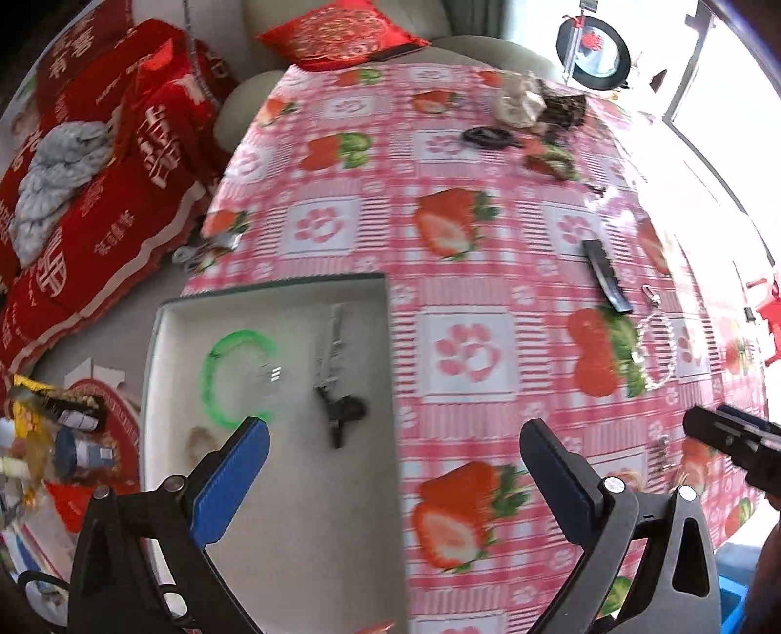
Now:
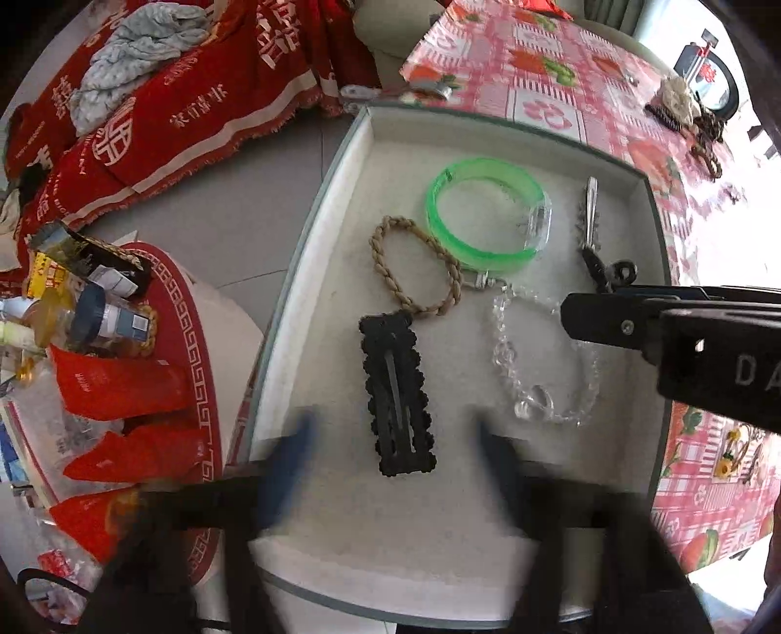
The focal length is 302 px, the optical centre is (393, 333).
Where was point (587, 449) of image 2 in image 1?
[352, 548]
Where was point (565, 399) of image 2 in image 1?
[319, 514]
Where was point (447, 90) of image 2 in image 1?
[235, 239]
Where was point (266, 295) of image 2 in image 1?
hidden
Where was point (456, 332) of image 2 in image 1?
hidden
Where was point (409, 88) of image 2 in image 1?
[209, 247]
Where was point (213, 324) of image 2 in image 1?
hidden
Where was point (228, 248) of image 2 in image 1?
hidden
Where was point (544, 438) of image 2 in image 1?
[309, 541]
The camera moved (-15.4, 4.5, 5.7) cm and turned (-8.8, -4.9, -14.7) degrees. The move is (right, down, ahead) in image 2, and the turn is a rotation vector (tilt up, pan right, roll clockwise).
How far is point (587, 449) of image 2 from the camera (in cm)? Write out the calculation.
Match in image 1: (352, 548)
Lens distortion: too large to triangulate
Depth by eye ≈ 13.3 cm
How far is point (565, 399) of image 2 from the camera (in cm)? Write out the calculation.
Match in image 1: (319, 514)
Lens distortion: too large to triangulate
Depth by eye ≈ 14.0 cm
